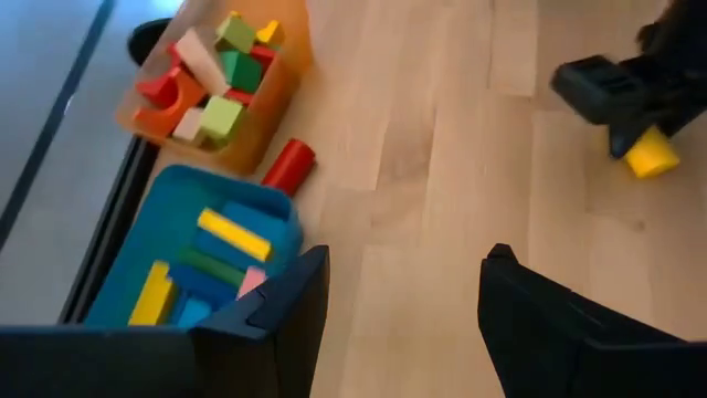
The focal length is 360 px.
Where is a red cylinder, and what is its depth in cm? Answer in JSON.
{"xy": [289, 166], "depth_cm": 33.5}
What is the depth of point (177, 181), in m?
0.311
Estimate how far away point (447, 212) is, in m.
0.326
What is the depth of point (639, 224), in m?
0.302
